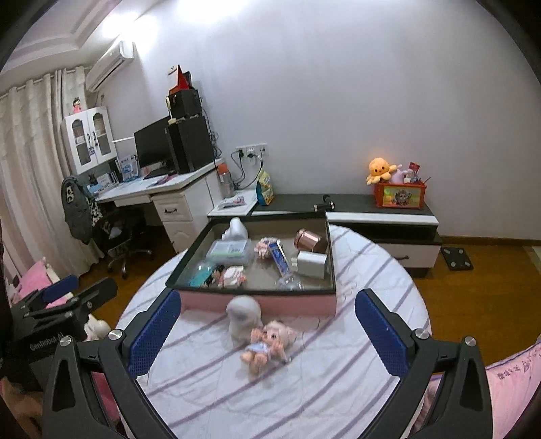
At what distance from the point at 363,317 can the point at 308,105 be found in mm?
1367

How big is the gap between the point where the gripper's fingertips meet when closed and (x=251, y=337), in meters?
0.150

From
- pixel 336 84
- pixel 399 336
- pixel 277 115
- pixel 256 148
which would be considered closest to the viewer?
pixel 399 336

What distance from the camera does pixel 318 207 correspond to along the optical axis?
3.936ft

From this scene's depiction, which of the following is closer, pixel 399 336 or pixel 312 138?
pixel 399 336

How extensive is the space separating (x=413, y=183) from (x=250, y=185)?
45.95 inches

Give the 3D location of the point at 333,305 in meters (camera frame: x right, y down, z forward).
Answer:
(0.095, 0.105, 0.272)

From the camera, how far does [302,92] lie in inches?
43.32

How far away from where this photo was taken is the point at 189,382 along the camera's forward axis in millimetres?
214

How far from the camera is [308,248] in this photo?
0.381 m

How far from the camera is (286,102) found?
1171mm

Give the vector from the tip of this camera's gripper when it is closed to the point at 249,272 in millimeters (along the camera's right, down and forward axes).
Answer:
(-35, 42, 268)

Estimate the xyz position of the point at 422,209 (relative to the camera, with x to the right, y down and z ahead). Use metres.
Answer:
(0.965, -0.137, 1.029)

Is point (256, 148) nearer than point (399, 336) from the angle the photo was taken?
No

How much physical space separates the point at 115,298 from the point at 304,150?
1.905 m

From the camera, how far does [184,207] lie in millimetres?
1197

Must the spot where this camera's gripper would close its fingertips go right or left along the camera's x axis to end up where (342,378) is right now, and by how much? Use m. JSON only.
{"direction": "right", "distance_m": 0.091}

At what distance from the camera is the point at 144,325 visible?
0.071 metres

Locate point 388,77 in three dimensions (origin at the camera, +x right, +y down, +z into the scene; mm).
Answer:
(753, -954, 858)

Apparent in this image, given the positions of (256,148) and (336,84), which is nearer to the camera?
(336,84)

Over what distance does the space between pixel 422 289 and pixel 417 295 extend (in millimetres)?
1048

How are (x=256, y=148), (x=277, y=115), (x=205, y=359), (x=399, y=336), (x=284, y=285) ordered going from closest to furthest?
(x=399, y=336) < (x=205, y=359) < (x=284, y=285) < (x=277, y=115) < (x=256, y=148)

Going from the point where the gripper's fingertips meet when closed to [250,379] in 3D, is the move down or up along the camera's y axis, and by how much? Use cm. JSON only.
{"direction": "down", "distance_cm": 15.2}

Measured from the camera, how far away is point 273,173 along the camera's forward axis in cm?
147.3

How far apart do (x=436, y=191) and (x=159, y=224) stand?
8.968 feet

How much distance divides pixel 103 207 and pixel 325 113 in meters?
1.991

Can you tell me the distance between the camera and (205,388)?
20.7cm
